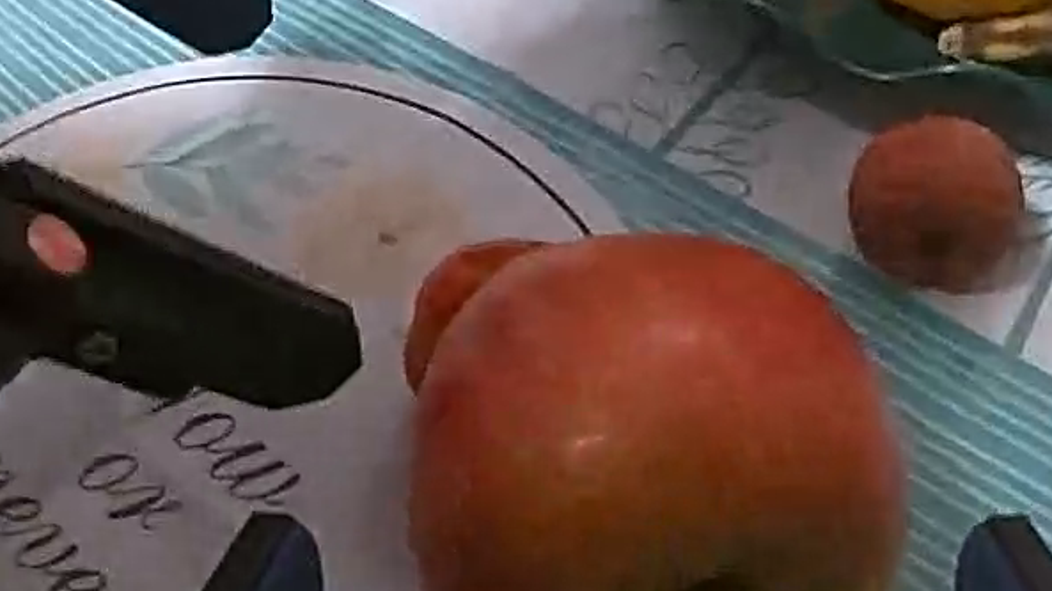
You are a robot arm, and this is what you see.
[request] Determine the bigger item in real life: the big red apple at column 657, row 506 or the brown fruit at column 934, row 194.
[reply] big red apple
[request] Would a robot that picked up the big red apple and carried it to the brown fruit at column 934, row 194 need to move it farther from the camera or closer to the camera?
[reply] farther
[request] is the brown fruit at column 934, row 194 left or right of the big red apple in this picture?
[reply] right
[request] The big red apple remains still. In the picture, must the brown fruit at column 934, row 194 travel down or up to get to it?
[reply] down
